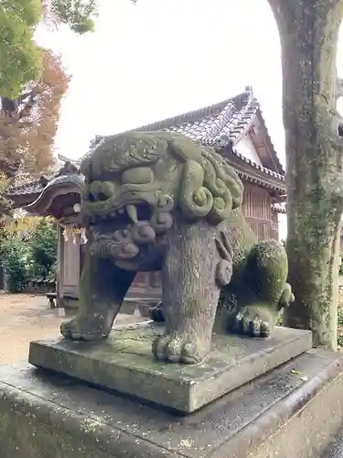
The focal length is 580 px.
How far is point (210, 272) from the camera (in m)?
1.973
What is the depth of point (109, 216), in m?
1.961
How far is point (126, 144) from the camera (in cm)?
193.8
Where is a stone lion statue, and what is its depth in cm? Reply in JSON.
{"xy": [176, 242], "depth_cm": 196.0}
